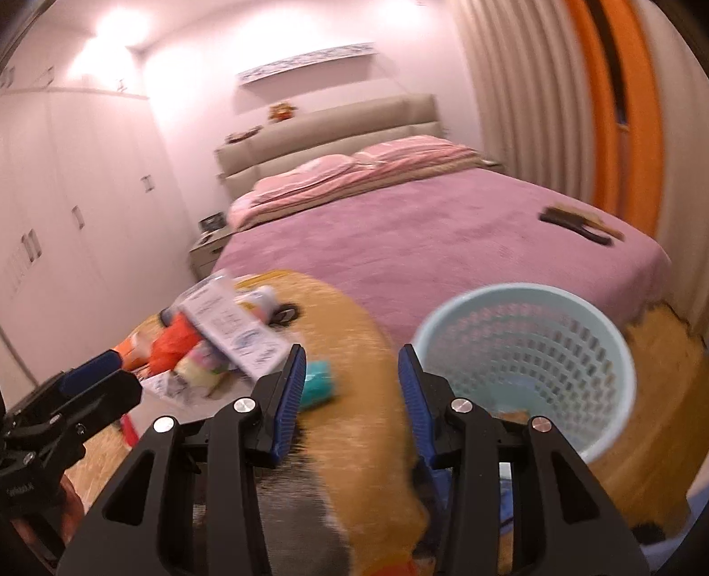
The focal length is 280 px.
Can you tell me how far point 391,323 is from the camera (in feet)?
1.96

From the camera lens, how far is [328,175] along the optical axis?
160.2 centimetres

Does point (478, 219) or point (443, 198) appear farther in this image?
point (443, 198)

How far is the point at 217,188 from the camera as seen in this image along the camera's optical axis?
212.9 cm

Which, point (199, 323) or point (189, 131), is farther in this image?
point (189, 131)

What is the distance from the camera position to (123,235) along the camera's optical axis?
1.24m

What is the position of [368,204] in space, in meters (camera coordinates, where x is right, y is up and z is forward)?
(0.071, 0.425, 1.371)

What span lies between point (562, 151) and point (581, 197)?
0.34m

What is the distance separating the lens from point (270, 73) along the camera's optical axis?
5.444ft

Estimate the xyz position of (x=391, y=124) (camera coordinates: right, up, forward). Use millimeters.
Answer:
(304, 1344, 1985)

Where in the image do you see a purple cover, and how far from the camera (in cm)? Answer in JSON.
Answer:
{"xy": [422, 228], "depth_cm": 97.3}

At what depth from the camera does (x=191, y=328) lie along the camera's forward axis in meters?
0.32

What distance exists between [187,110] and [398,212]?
2112 mm

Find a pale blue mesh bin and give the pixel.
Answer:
(526, 367)

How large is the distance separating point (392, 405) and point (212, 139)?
250.4cm

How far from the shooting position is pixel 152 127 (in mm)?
1598

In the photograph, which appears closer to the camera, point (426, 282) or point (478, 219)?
point (426, 282)

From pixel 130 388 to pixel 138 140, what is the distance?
7.745ft

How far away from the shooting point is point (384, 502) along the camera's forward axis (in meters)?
0.17
